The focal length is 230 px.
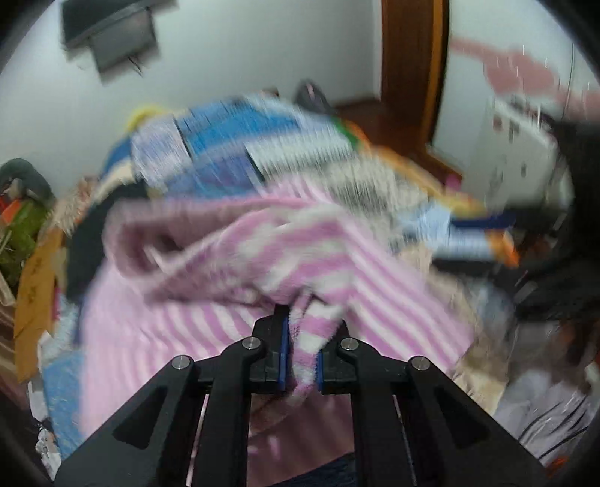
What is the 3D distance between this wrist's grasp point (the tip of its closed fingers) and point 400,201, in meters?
0.281

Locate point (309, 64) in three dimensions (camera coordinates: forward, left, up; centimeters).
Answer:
(149.6, -8.2, 146.7)

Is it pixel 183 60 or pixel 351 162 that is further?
pixel 183 60

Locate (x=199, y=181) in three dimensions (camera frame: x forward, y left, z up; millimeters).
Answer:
(344, 165, 99)

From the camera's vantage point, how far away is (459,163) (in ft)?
3.750

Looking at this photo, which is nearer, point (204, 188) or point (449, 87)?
point (204, 188)

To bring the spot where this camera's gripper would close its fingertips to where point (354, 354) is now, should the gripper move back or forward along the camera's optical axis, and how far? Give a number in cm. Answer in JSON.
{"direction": "back", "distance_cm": 6.1}

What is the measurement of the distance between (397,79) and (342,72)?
21.84 inches

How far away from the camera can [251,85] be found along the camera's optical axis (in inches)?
55.14

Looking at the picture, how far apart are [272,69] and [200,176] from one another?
1584 millimetres

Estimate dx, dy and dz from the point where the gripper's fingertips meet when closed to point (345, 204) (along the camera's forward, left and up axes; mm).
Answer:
(204, -68, 90)

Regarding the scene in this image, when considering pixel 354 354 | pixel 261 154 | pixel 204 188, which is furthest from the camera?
pixel 261 154

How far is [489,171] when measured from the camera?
695 mm

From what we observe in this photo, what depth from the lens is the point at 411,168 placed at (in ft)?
1.301

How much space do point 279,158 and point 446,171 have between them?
4.358ft

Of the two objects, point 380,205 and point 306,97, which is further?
point 306,97

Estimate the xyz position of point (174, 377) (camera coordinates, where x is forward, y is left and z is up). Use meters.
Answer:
(0.054, 0.038, -0.041)

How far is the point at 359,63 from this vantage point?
5.542 ft

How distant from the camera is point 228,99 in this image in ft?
2.172

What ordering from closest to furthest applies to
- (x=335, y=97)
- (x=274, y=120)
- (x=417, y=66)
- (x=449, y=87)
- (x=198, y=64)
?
(x=274, y=120) < (x=449, y=87) < (x=198, y=64) < (x=417, y=66) < (x=335, y=97)

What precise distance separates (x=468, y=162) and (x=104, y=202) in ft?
5.500

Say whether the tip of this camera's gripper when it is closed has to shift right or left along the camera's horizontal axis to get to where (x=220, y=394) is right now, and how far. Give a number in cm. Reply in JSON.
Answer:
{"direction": "left", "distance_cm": 2.2}

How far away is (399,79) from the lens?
1.674m

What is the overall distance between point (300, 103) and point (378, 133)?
2.151 feet

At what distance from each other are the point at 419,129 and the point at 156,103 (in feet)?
6.762

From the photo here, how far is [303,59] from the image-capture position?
1.438m

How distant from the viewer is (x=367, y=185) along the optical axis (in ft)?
1.215
